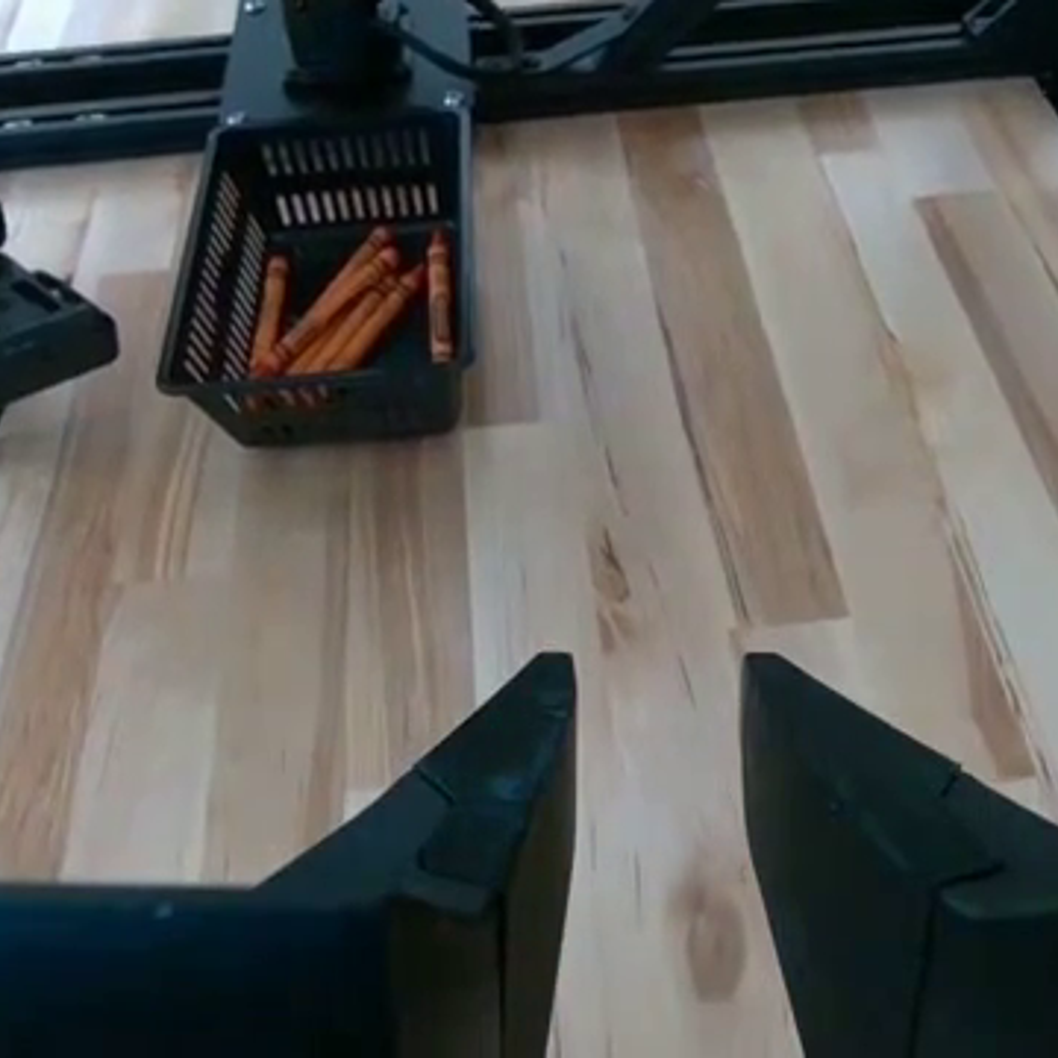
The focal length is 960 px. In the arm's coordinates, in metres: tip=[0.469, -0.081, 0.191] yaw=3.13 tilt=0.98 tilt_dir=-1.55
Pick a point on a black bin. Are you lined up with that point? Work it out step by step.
Black bin: pixel (315, 180)
Spot straight below the gripper: (653, 1016)
Offset right in the image ≈ -0.140 m
Offset up in the image ≈ 0.335 m
Image right, in the arm's axes = (cos(yaw), sin(yaw)) = (cos(3.13), sin(3.13)) = (-1.000, 0.012)
Image up, in the arm's axes = (-sin(yaw), cos(yaw)) = (-0.012, -1.000)
Move = offset right × image right + offset up × image up = -0.140 × (-1.000, 0.012) + 0.335 × (-0.012, -1.000) = (0.136, -0.337) m
New position = tip + move = (0.469, -0.081) + (0.136, -0.337) = (0.605, -0.418) m
Length of the move = √(0.136² + (-0.337)²) = 0.363 m
Lined up (within 0.02 m)? 0.363 ≥ 0.02, so no
